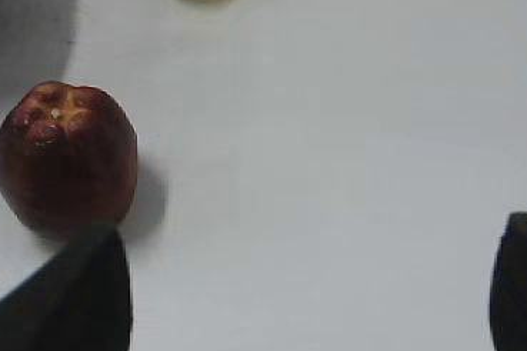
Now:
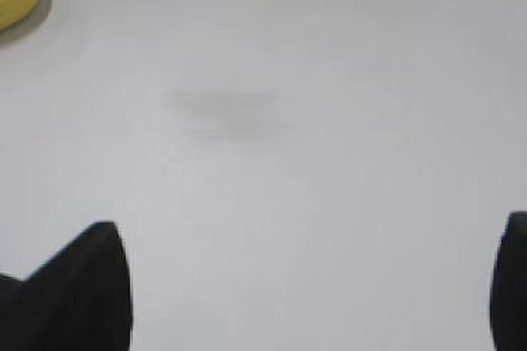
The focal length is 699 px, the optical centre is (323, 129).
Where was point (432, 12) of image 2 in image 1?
[261, 106]
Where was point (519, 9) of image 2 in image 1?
[336, 84]
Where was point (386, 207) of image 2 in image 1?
[267, 291]
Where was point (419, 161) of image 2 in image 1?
[286, 240]
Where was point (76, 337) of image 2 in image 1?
on the gripper
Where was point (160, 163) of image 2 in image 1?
hidden
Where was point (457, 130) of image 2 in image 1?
[313, 202]
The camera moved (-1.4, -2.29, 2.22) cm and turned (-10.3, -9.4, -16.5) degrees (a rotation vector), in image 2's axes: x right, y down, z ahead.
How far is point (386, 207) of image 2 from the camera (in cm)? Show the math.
Same point in image 1: (267, 291)
Lens distortion: small
With the camera's turn undone = (267, 291) rotated by (10.3, 9.4, 16.5) degrees = (356, 158)
Disparity in y = 158 - 207 = -49 px
Pixels from centre = 158 - 129 = 29 px
Depth = (focal length × move down - pixels from centre × move ahead) / disparity = (699 × (-2.29) - 29 × 2.22) / (-49) = (-1600.71 - 64.38) / (-49) = -1665.09 / (-49) = 34.0 cm
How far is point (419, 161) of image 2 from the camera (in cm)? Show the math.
Same point in image 1: (286, 240)
Lens distortion: small
With the camera's turn undone = (286, 240) rotated by (10.3, 9.4, 16.5) degrees = (388, 116)
Disparity in y = 116 - 161 = -45 px
Pixels from centre = 116 - 129 = -13 px
Depth = (focal length × move down - pixels from centre × move ahead) / disparity = (699 × (-2.29) - (-13) × 2.22) / (-45) = (-1600.71 - (-28.86)) / (-45) = -1571.85 / (-45) = 34.9 cm
